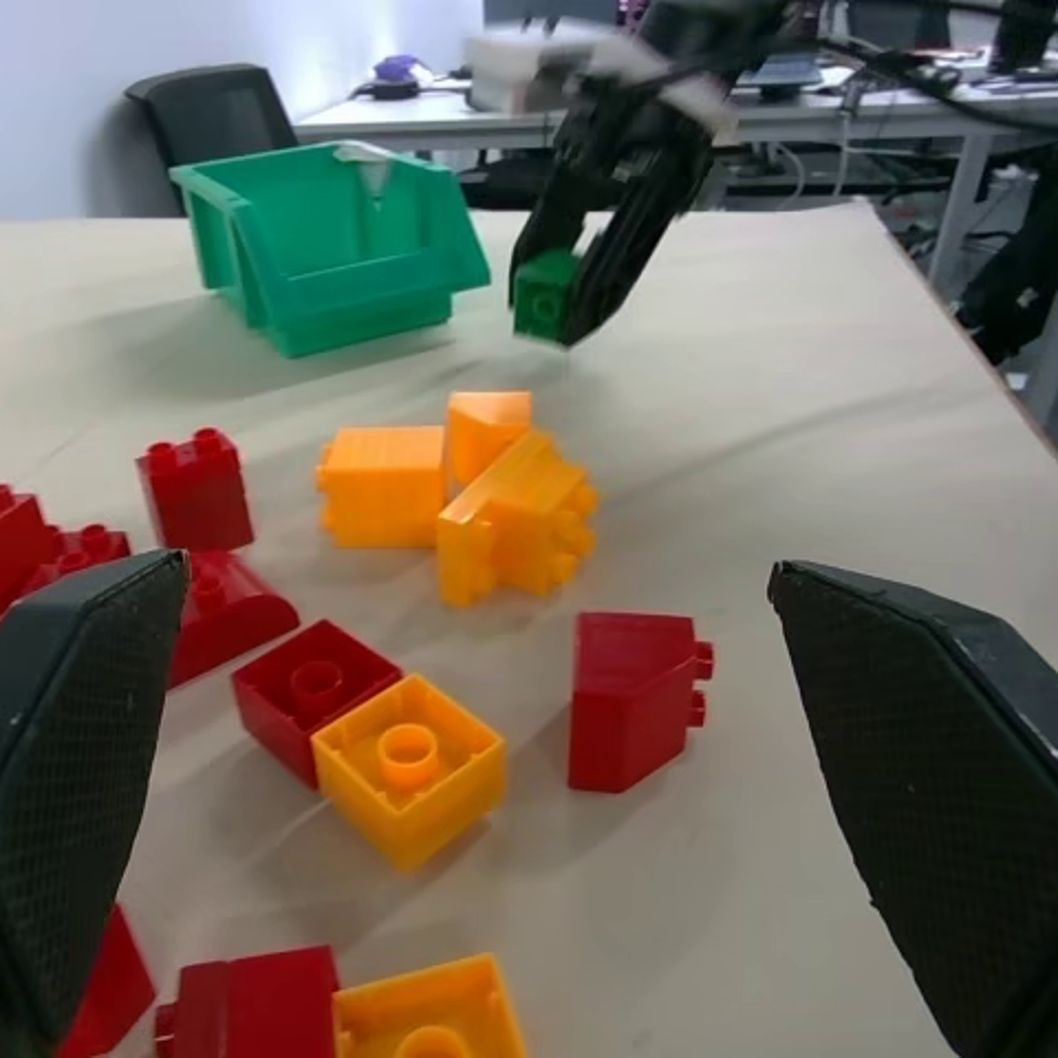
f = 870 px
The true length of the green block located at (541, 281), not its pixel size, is 1.5 in.
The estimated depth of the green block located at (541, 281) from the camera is 15.4 in.
